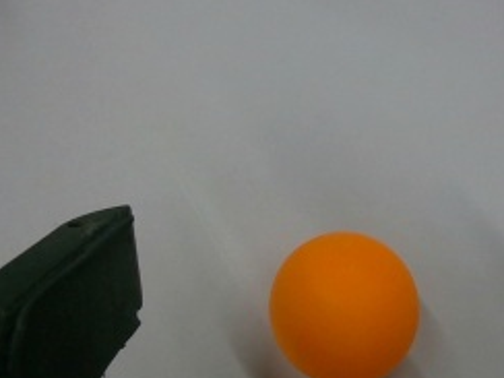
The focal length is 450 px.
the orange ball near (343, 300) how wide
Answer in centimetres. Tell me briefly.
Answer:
A grasp on the orange ball near (343, 300) requires a jaw opening of about 3.7 cm.
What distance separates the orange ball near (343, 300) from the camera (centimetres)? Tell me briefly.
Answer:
Seen from the camera, the orange ball near (343, 300) lies at a depth of 10.4 cm.
